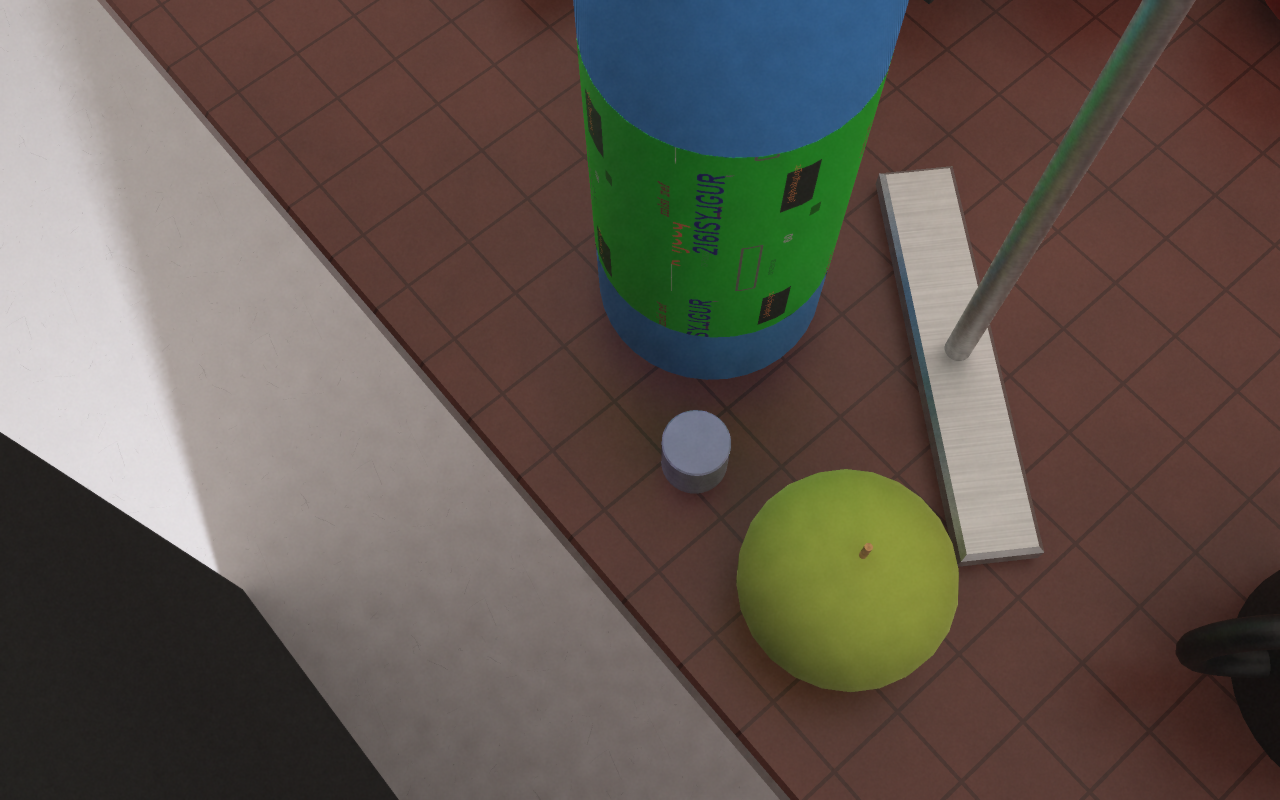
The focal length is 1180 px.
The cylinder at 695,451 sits seventeen inches from the camera.
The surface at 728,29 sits ten inches from the camera.
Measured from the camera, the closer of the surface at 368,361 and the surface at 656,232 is the surface at 656,232.
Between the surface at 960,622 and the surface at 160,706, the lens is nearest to the surface at 960,622.
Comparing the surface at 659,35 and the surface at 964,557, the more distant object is the surface at 964,557.
